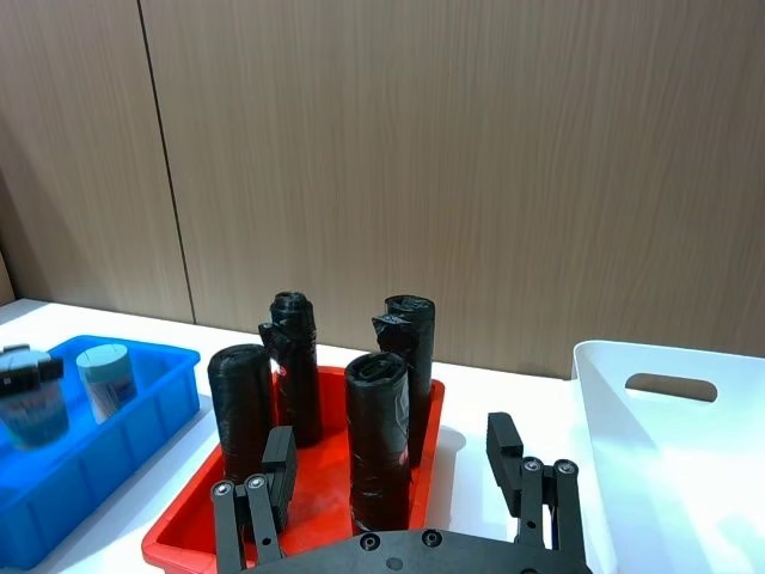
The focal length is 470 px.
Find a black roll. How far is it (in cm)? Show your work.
Location: (375, 377)
Edges: (349, 443), (406, 441)
Size in the image = √((406 − 349)² + (443 − 441)²) = 57 px
Actual size ≈ 4.1 cm
Depth = focal length × actual size / size in the image = 470 × 4.1 / 57 = 33.8 cm
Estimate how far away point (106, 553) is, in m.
0.373
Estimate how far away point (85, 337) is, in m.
0.565
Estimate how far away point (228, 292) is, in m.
0.720
